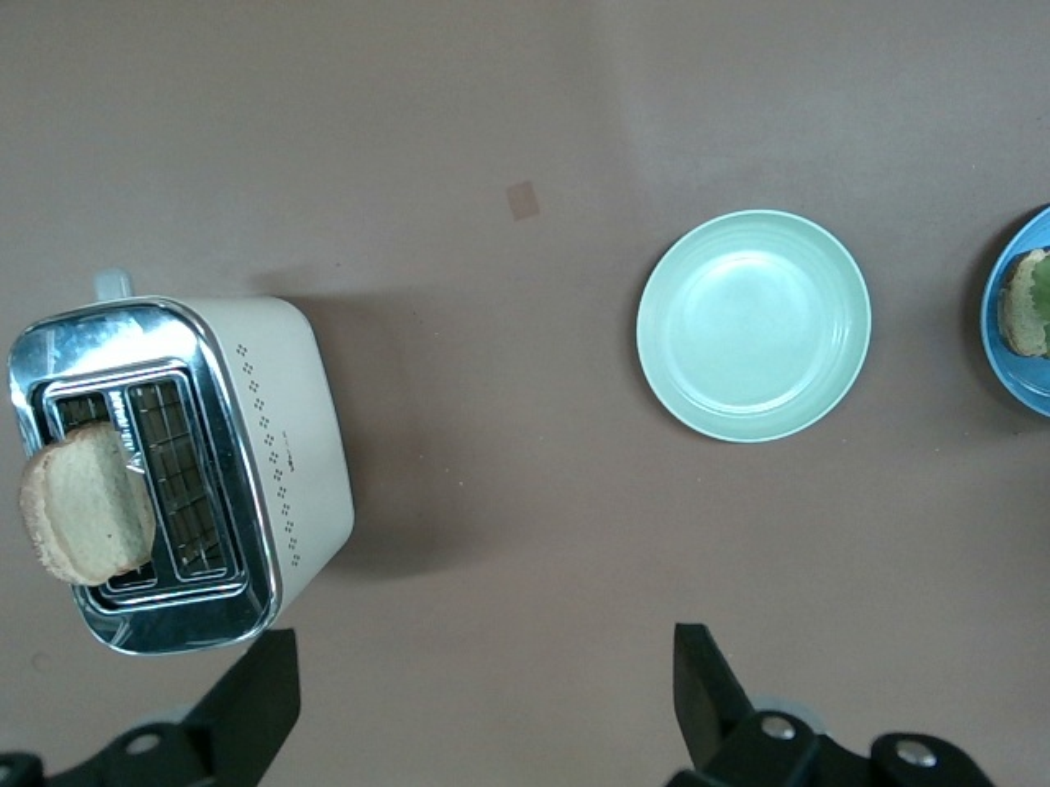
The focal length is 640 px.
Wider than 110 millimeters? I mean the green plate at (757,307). yes
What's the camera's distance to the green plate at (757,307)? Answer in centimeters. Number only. 55.6
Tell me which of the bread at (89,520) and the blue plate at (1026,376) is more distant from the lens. blue plate
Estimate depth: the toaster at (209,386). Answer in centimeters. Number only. 41.2
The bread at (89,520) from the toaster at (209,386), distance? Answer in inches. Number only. 4.6
